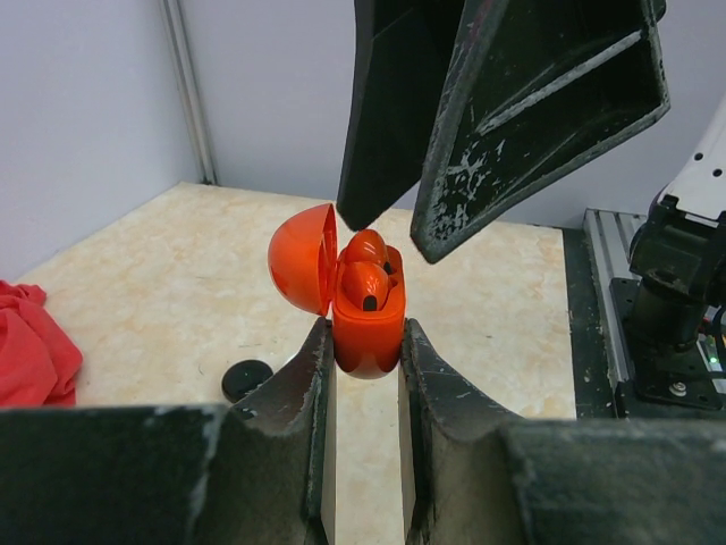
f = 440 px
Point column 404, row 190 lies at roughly 0.171 m from the camera.
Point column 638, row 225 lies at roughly 0.686 m from the camera.
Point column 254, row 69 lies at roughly 0.775 m from the camera.
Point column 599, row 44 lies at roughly 0.117 m from the camera.
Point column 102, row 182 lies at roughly 0.698 m from the camera.
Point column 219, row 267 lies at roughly 0.610 m from the camera.
